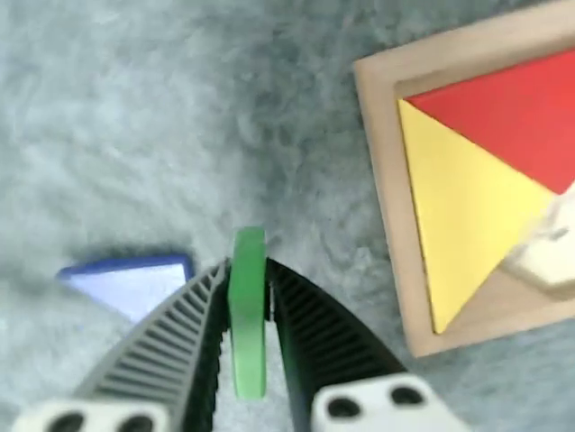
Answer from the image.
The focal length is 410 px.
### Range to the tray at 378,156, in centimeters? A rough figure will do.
roughly 14 cm

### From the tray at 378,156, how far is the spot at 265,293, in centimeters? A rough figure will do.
roughly 6 cm

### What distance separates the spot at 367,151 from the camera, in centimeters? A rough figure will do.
roughly 14 cm

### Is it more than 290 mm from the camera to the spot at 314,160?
no

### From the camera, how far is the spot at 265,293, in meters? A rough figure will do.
roughly 0.11 m

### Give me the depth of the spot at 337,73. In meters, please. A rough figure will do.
roughly 0.13 m

